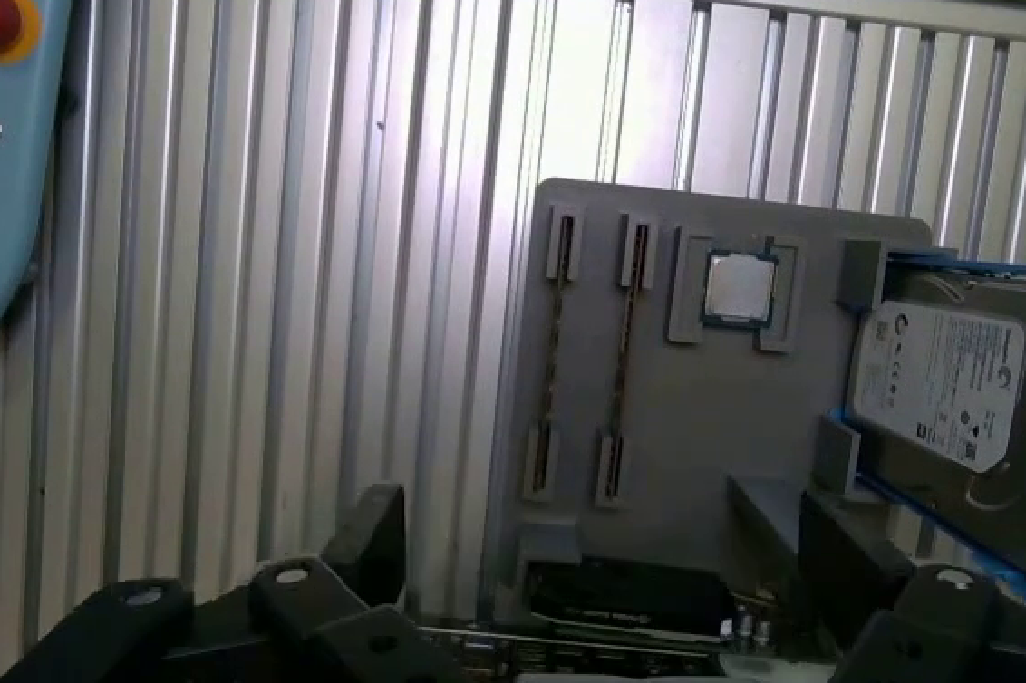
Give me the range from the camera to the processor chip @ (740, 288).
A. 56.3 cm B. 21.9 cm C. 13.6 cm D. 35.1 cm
D. 35.1 cm
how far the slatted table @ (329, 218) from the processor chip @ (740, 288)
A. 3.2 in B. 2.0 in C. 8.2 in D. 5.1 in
C. 8.2 in
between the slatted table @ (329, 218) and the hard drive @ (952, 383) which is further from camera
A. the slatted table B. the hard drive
A. the slatted table
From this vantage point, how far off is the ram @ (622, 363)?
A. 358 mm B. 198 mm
A. 358 mm
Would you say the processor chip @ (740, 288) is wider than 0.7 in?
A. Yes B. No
A. Yes
